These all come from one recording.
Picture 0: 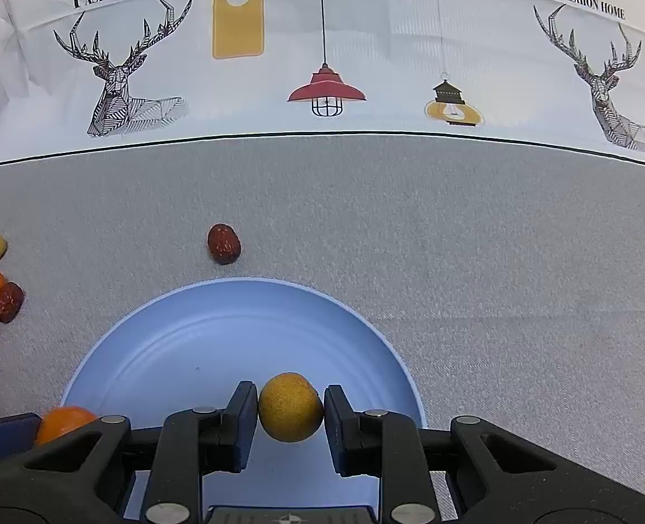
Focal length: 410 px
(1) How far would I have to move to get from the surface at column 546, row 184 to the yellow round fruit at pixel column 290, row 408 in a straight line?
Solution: I'd say 339 mm.
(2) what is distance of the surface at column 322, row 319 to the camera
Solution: Its depth is about 240 mm.
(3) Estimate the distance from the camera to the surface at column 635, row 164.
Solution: 391 mm or so.
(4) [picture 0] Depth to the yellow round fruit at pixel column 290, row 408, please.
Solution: It's roughly 129 mm from the lens.
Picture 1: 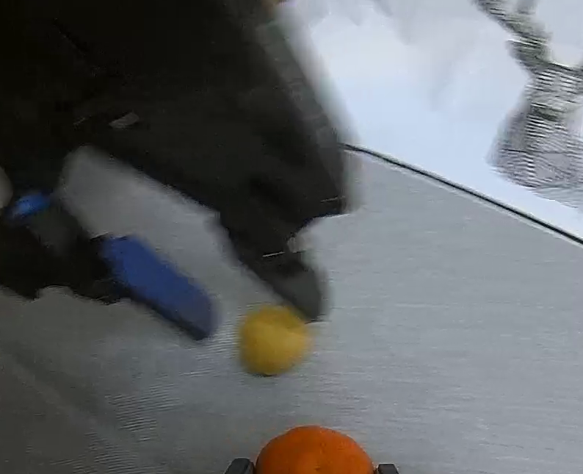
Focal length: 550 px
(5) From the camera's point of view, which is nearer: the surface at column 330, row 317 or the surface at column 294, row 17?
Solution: It's the surface at column 330, row 317.
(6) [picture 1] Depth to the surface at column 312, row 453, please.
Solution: I'd say 133 mm.
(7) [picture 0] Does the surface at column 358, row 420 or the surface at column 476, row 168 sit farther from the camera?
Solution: the surface at column 476, row 168
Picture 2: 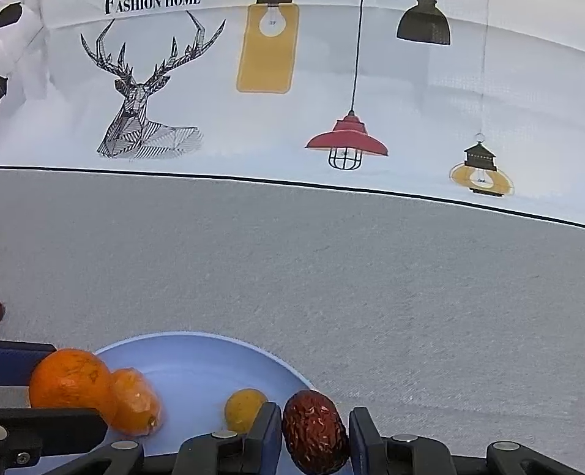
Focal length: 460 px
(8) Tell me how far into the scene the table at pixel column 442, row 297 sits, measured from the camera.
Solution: Around 317 mm.
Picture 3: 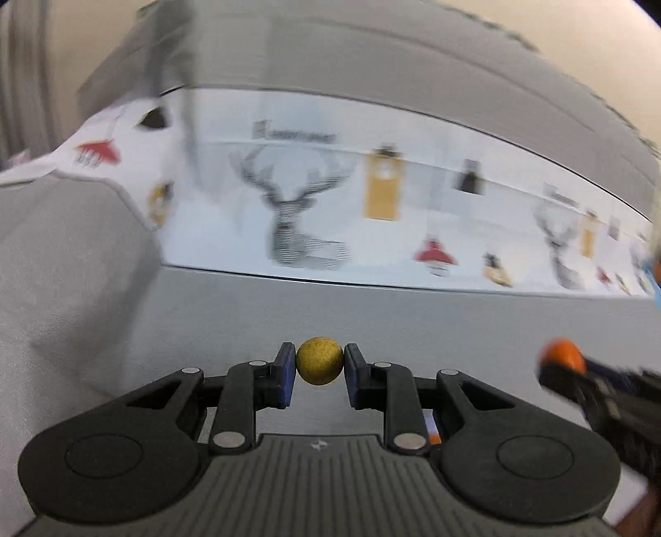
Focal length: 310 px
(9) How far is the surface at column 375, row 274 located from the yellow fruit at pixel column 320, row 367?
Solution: Looks like 344 mm.
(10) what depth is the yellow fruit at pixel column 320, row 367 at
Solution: Estimated at 128 mm.
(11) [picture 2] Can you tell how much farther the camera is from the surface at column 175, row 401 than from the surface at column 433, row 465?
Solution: The surface at column 175, row 401 sits 168 mm further back.
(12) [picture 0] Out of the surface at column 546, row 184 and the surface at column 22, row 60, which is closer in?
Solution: the surface at column 546, row 184
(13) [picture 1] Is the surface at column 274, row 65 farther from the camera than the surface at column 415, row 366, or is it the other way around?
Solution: The surface at column 415, row 366, by depth.
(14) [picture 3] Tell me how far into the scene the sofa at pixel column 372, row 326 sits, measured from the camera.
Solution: Roughly 392 mm from the viewpoint.
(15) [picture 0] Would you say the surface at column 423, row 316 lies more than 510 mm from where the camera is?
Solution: Nope
